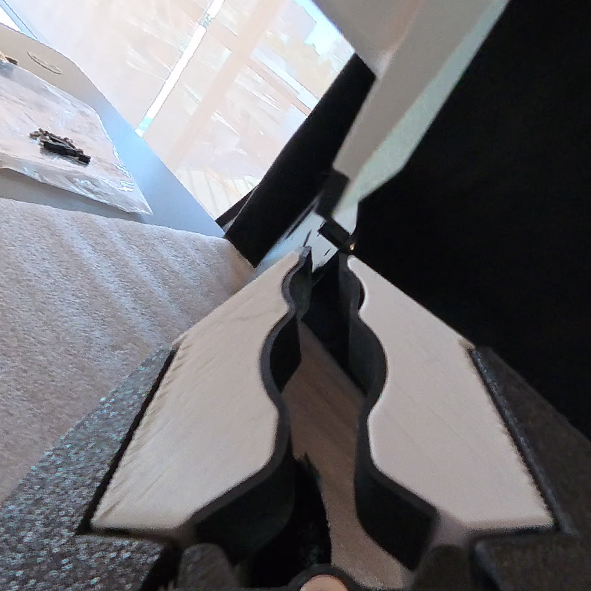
Where along the depth axis is the surface at (428,105), counting from the camera? (Unit: millimeters) Answer: 107 millimeters.
What's the camera's distance to the surface at (501,534)? (Unit: millimeters) Answer: 60 millimeters.
Which would the camera see as farther away: the surface at (317,370) or the surface at (259,86)? Answer: The surface at (259,86).
Which is closer: the surface at (492,237), the surface at (56,431)? Answer: The surface at (56,431).
Distance of the surface at (425,142) from camera < 590 millimeters? Answer: Yep.
